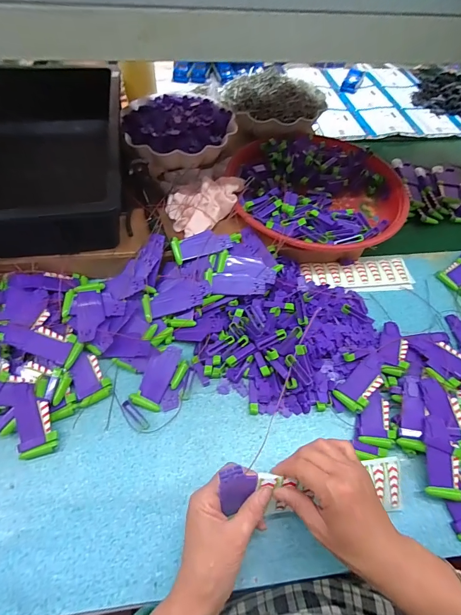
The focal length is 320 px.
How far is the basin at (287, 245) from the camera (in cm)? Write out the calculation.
Opposite edges: (235, 205), (410, 204)
Real size ~ 32.4 cm
Apparent size = sqrt((410 - 235)**2 + (205 - 204)**2) = 175 px
Depth = focal length * real size / apparent size = 320 * 32.4 / 175 = 59.2 cm
